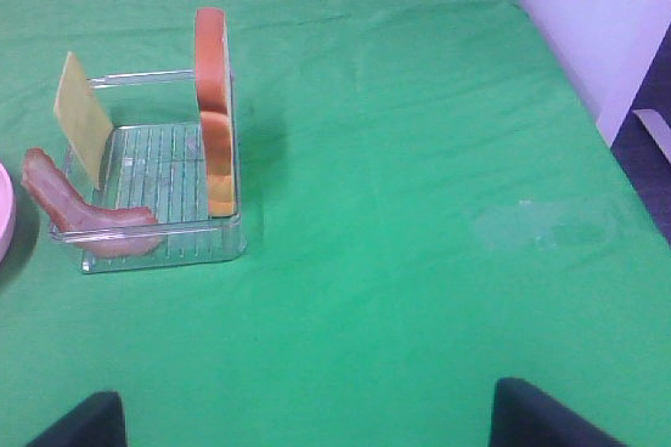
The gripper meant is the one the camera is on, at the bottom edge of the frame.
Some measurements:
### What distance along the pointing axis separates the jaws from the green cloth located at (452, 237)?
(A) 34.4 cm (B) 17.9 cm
A

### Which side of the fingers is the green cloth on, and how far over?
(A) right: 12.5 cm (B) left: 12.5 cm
A

